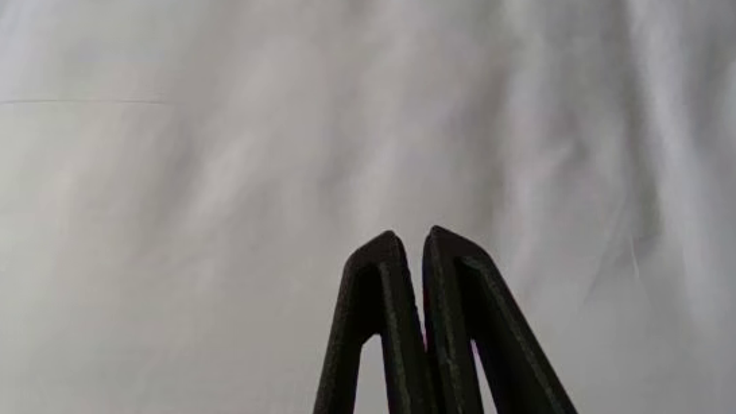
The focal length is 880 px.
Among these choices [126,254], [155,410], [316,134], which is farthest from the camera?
[316,134]

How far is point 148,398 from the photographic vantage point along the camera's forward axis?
0.983ft

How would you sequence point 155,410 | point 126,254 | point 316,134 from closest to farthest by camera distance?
point 155,410 < point 126,254 < point 316,134

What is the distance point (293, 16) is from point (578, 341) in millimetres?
216

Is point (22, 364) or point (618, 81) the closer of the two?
point (22, 364)

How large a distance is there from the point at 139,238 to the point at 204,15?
0.140m

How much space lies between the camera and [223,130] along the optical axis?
1.251 ft

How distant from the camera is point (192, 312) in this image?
12.62 inches

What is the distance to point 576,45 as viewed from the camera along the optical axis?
1.399 ft

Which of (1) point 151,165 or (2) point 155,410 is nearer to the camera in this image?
(2) point 155,410

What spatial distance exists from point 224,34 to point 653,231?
0.217 metres

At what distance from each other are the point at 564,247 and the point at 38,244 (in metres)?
0.209

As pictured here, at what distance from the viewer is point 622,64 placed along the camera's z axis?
41.8cm

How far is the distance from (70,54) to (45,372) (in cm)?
17.2

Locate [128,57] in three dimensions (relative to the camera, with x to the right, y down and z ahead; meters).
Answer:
(-0.114, -0.069, 0.411)

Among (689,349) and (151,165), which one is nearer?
(689,349)

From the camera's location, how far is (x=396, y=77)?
0.407 meters

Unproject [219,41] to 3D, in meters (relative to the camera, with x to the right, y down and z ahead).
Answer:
(-0.072, -0.078, 0.420)

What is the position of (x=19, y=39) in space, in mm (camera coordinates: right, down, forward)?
(-169, -80, 420)

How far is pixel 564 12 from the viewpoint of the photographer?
443 millimetres

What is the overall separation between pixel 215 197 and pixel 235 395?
9.1 centimetres

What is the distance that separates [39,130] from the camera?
0.379 meters

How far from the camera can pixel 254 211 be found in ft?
1.158
